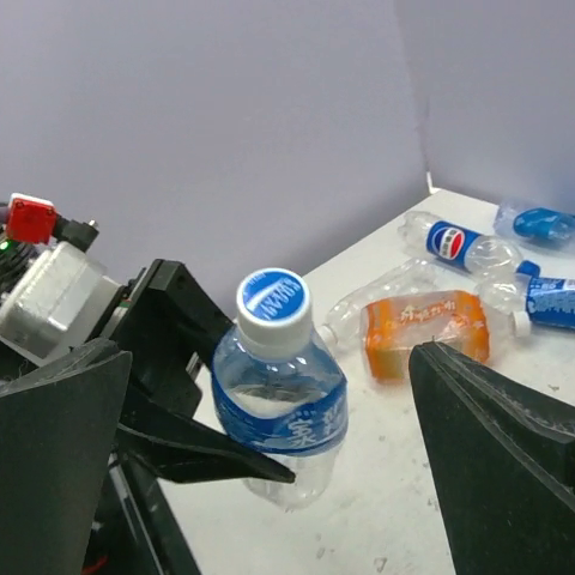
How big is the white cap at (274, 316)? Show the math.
Real size ≈ 3.6 cm
Edge pixels: (272, 268), (276, 358)
Size in pixels = √((276 - 272)² + (358 - 268)²) = 90 px
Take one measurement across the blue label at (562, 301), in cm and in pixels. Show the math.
Real size ≈ 5.5 cm
Edge pixels: (560, 326), (564, 280)
Size in pixels = √((564 - 560)² + (326 - 280)²) = 46 px
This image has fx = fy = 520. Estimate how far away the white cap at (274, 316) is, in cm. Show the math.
Distance from the camera = focal length · real size / size in pixels = 520 · 3.6 / 90 = 20.8 cm
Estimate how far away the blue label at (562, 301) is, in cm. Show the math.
Distance from the camera = focal length · real size / size in pixels = 520 · 5.5 / 46 = 62.2 cm
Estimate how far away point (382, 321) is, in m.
0.646
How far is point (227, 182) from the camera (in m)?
0.824
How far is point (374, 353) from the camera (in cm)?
61.8
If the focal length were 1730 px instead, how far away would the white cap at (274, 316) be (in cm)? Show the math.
Distance from the camera = focal length · real size / size in pixels = 1730 · 3.6 / 90 = 69.2 cm
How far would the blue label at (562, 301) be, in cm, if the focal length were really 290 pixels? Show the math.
Distance from the camera = focal length · real size / size in pixels = 290 · 5.5 / 46 = 34.7 cm
